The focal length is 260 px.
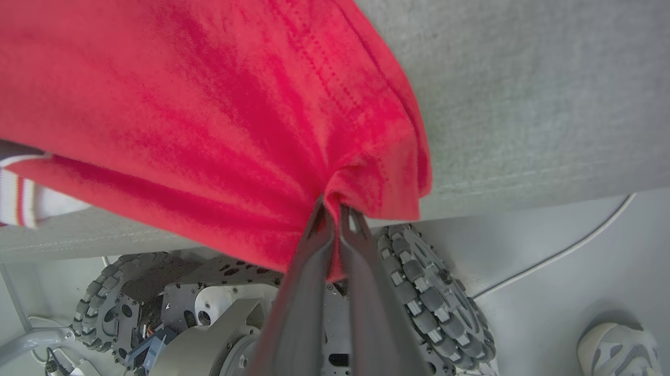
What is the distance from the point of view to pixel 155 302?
429mm

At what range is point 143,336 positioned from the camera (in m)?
0.43

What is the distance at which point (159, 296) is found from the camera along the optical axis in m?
0.43

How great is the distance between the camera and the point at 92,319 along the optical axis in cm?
40.6

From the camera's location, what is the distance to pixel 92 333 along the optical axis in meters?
0.41

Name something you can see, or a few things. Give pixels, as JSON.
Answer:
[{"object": "shoe", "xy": [618, 350]}]
